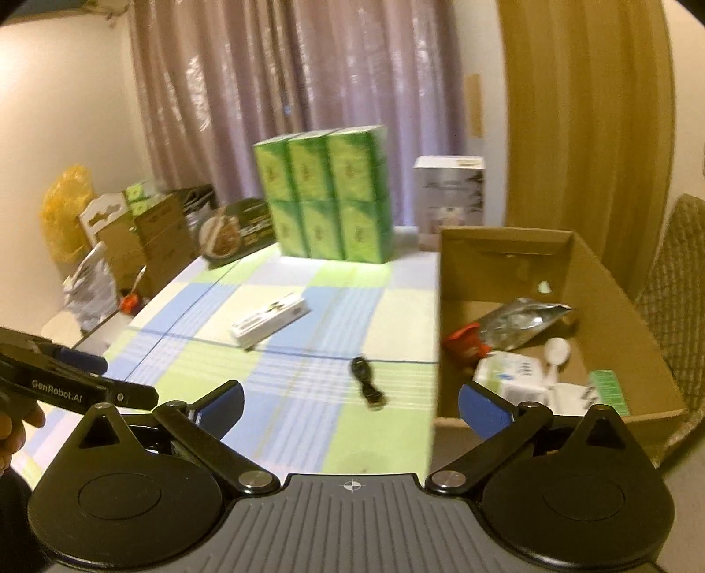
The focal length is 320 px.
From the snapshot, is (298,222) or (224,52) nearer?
(298,222)

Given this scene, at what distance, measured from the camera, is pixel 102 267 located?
1.028 meters

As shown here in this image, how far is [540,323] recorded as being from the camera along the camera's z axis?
0.384 m

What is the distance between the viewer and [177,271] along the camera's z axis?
138.1 cm

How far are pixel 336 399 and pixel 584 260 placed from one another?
37.7 centimetres

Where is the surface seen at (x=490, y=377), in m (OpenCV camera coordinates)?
(0.134, 0.069, 0.293)

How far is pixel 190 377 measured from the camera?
1.432 feet

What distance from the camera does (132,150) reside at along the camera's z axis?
5.075 ft

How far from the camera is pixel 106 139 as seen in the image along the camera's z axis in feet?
4.379

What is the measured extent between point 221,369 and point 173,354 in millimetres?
111

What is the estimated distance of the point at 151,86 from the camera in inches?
54.55

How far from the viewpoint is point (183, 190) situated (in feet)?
5.264

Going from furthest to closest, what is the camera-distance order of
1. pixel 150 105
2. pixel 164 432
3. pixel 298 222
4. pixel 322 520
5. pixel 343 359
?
pixel 150 105
pixel 298 222
pixel 343 359
pixel 164 432
pixel 322 520

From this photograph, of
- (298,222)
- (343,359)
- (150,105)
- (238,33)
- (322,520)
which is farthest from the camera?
(150,105)

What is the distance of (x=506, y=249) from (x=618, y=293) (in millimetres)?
190

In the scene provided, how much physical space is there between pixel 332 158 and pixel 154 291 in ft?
3.442

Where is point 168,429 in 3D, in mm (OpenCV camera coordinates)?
(-46, 31, 70)

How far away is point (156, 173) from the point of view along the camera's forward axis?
1689mm

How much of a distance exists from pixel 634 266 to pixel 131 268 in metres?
1.785

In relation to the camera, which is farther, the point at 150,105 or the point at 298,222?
the point at 150,105

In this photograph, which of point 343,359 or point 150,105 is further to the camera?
point 150,105

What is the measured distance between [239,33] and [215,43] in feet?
0.521

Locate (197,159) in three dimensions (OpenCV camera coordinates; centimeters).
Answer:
(-89.5, -85.0, 163.8)
